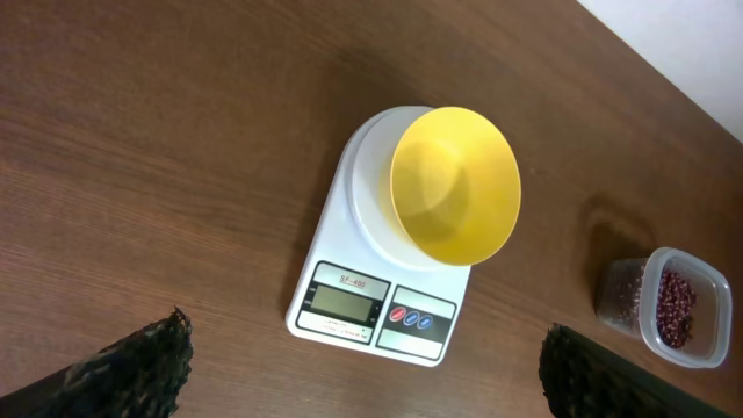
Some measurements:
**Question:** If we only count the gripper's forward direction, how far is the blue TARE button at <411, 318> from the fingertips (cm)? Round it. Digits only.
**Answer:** 19

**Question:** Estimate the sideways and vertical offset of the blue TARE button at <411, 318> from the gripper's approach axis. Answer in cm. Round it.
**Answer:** 4 right and 16 down

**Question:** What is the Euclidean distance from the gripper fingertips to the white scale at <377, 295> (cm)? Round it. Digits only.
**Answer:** 23

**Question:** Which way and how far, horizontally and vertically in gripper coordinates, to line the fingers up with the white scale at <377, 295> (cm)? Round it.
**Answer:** 1 right and 13 down

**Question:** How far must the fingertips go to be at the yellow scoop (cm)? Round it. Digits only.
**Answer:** 26

